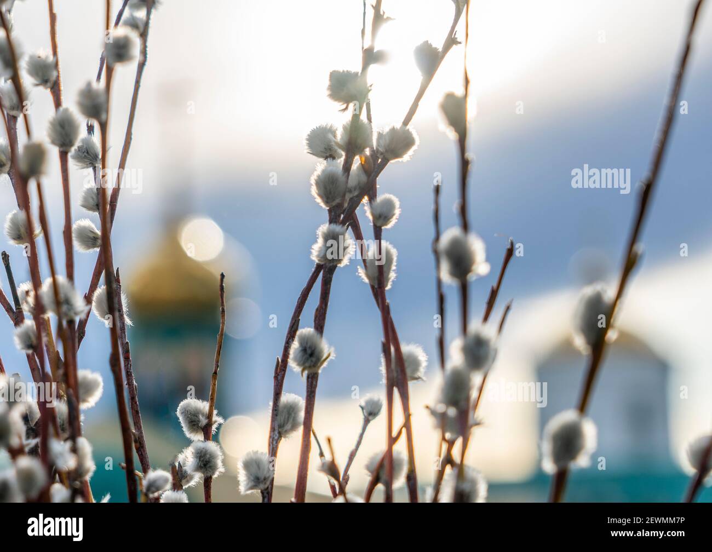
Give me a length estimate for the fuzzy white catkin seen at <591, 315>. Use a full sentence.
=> The longest side of the fuzzy white catkin seen at <591, 315> is approximately 0.9 in.
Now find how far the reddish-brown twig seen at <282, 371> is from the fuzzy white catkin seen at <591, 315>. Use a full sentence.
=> The reddish-brown twig seen at <282, 371> lies at a distance from the fuzzy white catkin seen at <591, 315> of about 5.9 in.
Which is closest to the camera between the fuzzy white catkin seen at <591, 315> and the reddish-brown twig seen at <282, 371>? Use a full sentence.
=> Depth-wise, of the fuzzy white catkin seen at <591, 315> and the reddish-brown twig seen at <282, 371>, the nearer is the fuzzy white catkin.
